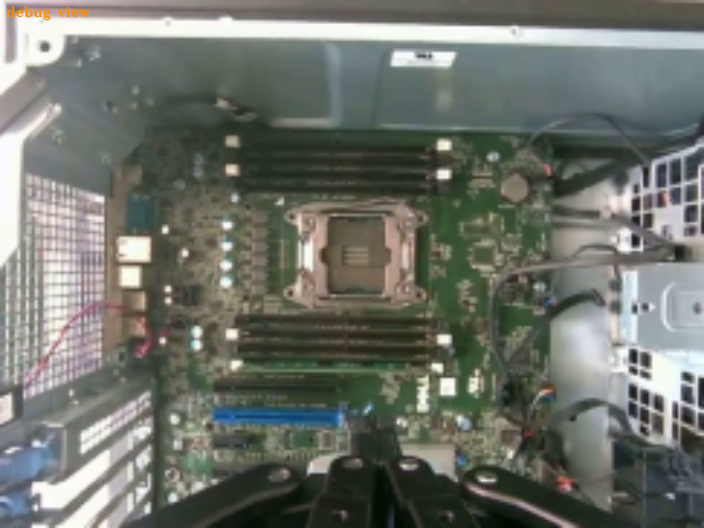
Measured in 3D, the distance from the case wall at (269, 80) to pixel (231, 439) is 242 millimeters.
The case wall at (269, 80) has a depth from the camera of 247 millimeters.
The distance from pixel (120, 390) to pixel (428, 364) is 206 millimeters.
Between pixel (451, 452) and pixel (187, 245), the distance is 243 millimeters.
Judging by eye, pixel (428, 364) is 318 millimeters from the camera.
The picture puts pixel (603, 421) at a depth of 341 millimeters.
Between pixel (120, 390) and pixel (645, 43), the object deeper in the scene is pixel (120, 390).
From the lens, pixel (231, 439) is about 317 millimeters away.
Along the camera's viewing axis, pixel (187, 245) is 324 millimeters out.
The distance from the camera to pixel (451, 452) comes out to 318 millimeters.
